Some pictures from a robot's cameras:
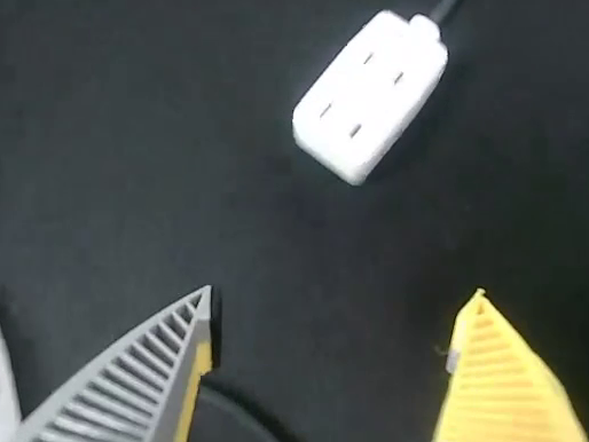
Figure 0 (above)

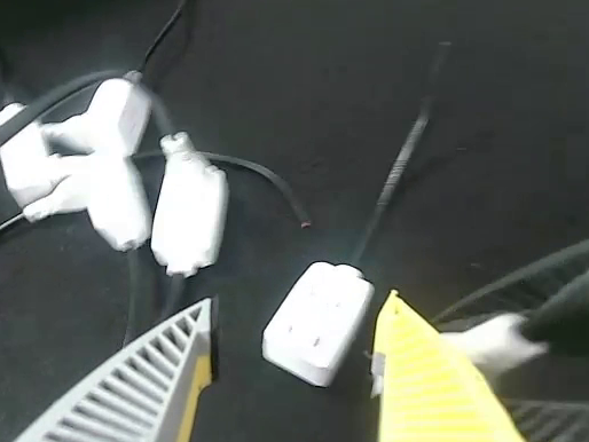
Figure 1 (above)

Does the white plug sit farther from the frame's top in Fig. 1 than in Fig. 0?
Yes.
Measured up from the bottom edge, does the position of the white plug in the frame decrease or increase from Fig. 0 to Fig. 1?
Decrease.
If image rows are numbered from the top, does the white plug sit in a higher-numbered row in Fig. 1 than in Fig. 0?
Yes.
